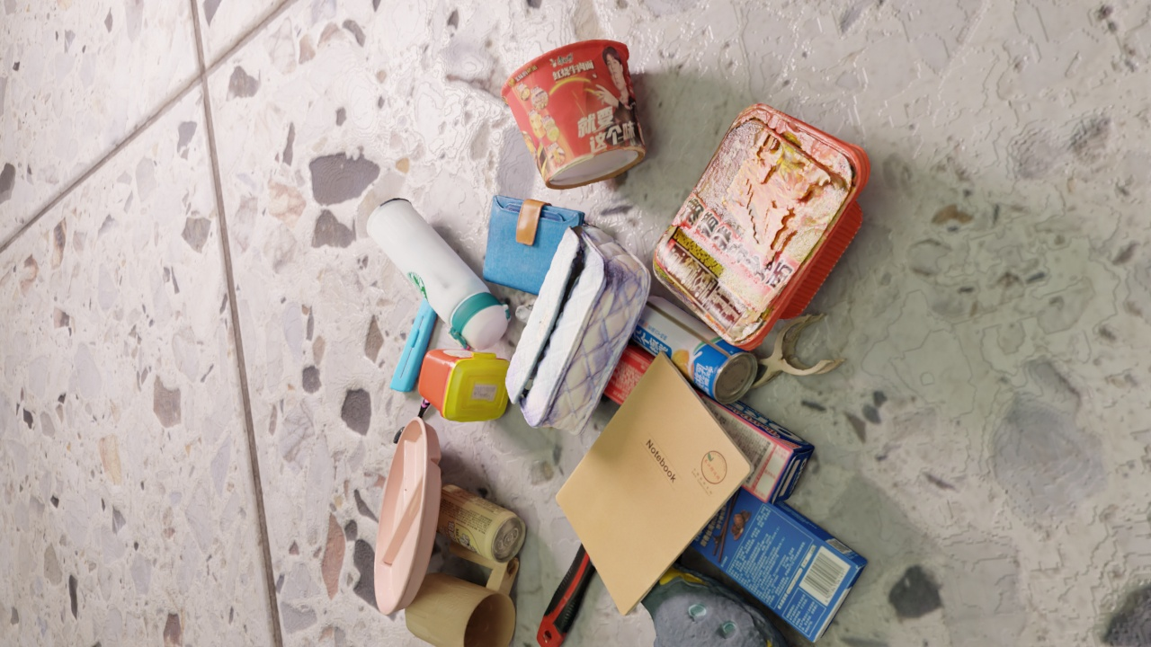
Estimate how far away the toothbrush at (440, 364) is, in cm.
103.8
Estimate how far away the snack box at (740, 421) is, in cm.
78.2
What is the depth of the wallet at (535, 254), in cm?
92.8
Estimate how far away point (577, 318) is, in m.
0.79
